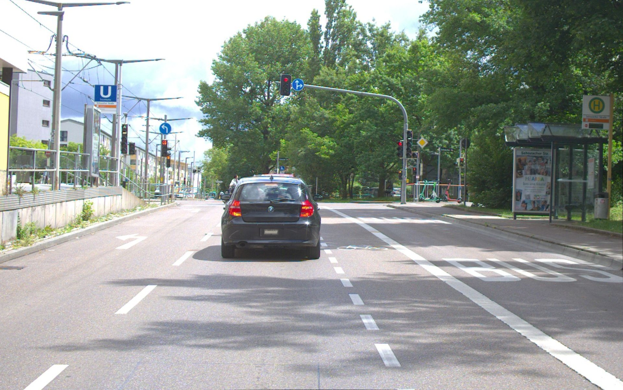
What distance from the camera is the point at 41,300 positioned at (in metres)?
12.8

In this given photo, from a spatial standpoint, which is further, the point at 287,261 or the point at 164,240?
the point at 164,240

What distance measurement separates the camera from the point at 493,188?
157 ft

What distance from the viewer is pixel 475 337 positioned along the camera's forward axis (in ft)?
34.0

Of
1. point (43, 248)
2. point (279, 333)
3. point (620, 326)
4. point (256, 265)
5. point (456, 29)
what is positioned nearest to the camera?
point (279, 333)

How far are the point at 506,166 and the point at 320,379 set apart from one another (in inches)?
1500

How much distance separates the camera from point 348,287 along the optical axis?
14711 mm

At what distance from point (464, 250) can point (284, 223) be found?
513cm

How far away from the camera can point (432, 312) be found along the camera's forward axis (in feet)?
40.1

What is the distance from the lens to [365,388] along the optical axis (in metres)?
7.94

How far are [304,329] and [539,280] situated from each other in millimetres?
6303

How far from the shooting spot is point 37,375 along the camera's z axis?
8.38m

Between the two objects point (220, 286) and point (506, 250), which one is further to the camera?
point (506, 250)

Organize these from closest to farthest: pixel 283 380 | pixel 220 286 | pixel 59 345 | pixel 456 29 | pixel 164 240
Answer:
pixel 283 380
pixel 59 345
pixel 220 286
pixel 164 240
pixel 456 29

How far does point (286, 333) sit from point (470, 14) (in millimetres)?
29504

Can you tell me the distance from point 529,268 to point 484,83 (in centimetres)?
2316

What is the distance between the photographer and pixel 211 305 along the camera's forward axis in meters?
12.6

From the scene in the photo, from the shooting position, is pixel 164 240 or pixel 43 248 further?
pixel 164 240

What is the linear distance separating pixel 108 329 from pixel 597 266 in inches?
410

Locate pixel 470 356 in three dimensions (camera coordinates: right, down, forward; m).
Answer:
(1.35, 1.37, 9.31)

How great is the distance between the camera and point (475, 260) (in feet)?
63.6

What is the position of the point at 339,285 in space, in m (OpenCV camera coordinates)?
(0.40, 1.26, 14.98)

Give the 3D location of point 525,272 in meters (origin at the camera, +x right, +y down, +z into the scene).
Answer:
(3.37, 1.26, 17.31)
